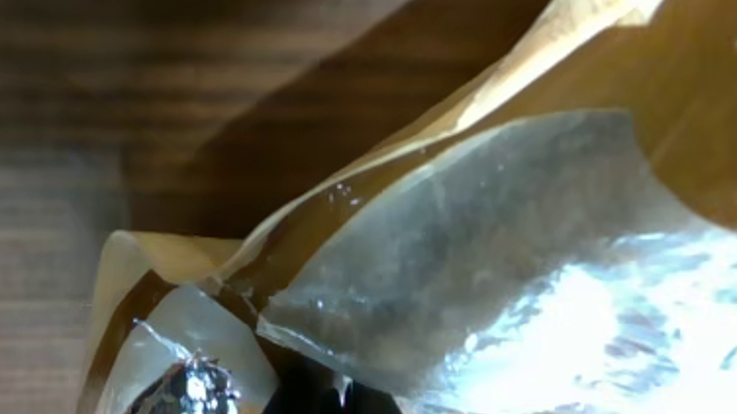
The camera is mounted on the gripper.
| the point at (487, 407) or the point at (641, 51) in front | point at (641, 51) |
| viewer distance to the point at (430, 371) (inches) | 4 |
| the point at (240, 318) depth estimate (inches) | 3 |
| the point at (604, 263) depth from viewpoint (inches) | 3 |
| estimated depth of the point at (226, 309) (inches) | 3 |
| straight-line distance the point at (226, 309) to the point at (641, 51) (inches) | 2 |
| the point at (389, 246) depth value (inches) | 3 |
